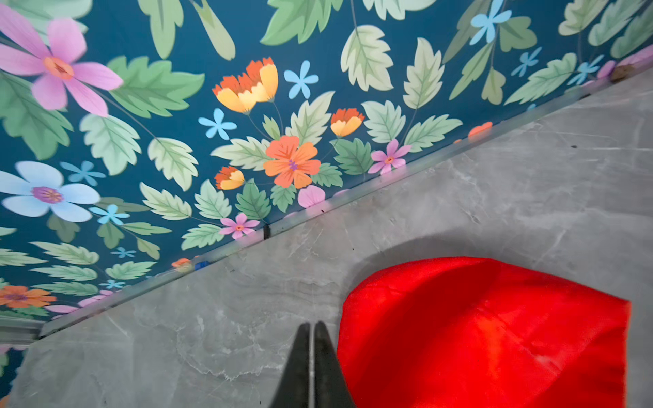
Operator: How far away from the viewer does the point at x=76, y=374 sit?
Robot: 32.4 centimeters.
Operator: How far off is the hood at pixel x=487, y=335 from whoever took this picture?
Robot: 15.7 centimeters.
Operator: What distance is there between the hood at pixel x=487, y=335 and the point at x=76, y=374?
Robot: 53.1 centimeters.
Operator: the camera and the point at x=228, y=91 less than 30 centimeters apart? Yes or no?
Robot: Yes.
